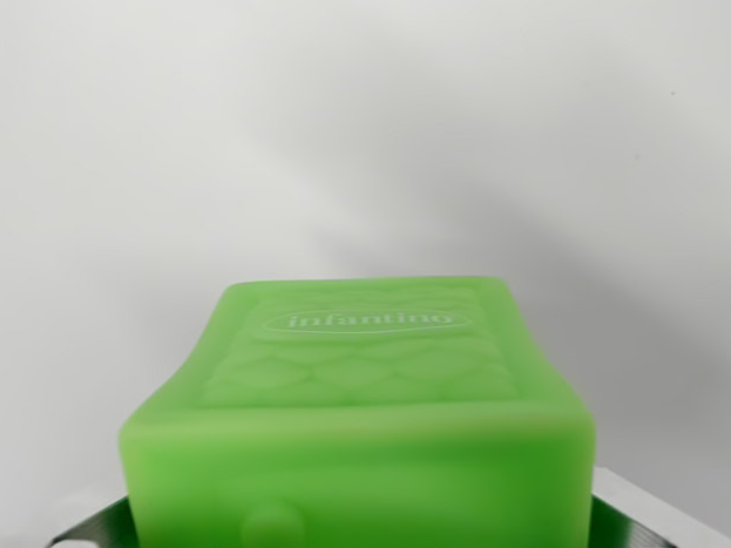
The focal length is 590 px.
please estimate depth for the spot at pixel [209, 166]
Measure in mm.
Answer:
About 180 mm from the camera.
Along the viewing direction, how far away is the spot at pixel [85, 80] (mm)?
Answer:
173 mm, roughly.
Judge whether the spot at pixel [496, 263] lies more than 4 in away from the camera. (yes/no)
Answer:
yes
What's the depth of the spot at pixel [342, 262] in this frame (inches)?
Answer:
7.4 in or so.
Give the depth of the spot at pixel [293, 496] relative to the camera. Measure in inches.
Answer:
Close to 2.9 in.
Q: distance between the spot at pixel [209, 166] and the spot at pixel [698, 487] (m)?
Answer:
About 0.201 m, straight-line.
